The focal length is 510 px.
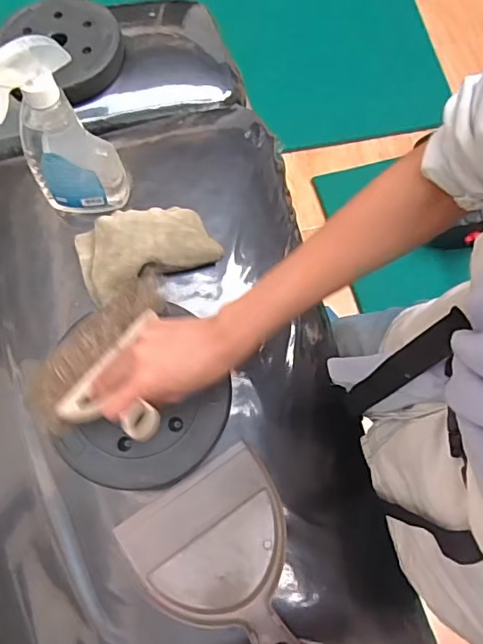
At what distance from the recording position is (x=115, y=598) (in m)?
0.512

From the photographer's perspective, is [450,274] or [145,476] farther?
[450,274]

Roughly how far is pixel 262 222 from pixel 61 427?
334mm

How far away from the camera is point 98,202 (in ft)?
1.890

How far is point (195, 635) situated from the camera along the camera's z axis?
51.1 centimetres

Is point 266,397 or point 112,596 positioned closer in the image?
point 112,596

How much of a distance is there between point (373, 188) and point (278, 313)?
0.390 ft

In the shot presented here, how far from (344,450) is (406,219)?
28.6 cm

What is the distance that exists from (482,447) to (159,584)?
38.3 centimetres

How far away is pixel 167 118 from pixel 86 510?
51.3cm

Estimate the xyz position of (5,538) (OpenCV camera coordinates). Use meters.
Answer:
(-0.254, 0.230, 0.553)

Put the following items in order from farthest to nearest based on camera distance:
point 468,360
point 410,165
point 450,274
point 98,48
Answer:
point 450,274 → point 98,48 → point 410,165 → point 468,360

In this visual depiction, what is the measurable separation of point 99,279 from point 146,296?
2.92 inches

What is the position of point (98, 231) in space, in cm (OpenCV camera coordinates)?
(-15.9, -10.1, 55.6)

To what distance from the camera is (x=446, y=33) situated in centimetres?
158.2

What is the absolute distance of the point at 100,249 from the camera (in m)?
0.554

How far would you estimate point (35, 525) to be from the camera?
540mm

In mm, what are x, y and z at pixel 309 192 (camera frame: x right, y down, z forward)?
(182, -359, 1404)

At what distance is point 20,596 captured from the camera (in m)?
0.534

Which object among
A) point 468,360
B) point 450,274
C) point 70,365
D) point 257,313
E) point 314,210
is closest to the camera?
point 468,360

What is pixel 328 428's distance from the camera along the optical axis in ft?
1.969

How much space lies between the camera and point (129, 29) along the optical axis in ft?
2.602

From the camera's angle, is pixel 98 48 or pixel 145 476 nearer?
pixel 145 476
